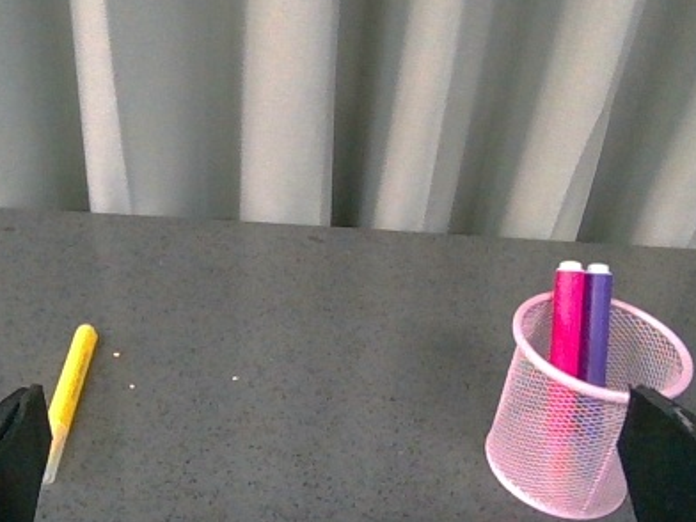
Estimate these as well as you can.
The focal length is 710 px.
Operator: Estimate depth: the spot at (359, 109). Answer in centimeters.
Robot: roughly 65.1 centimeters
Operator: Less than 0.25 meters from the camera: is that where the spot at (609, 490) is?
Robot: no
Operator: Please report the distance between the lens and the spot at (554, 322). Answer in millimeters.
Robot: roughly 384 millimeters
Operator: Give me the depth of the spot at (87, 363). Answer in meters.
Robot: roughly 0.460 meters
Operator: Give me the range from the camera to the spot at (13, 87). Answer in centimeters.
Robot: roughly 60.1 centimeters
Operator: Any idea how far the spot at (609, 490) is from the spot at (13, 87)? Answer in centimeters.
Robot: roughly 55.8 centimeters
